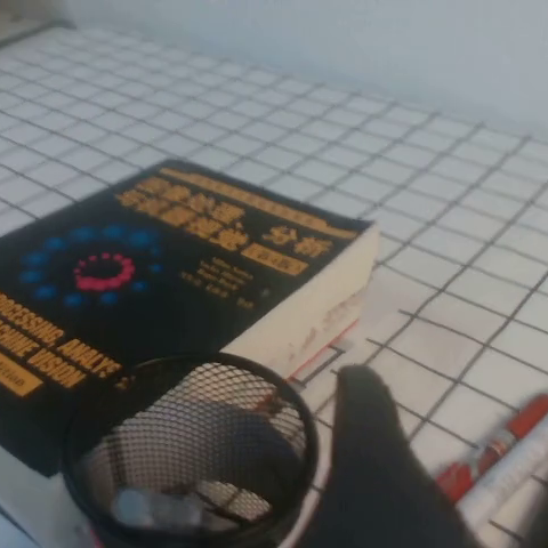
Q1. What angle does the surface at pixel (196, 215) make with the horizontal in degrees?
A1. 0 deg

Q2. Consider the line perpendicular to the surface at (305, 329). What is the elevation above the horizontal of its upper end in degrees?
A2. 2 deg

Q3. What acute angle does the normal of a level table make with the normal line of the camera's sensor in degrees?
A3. 56 deg

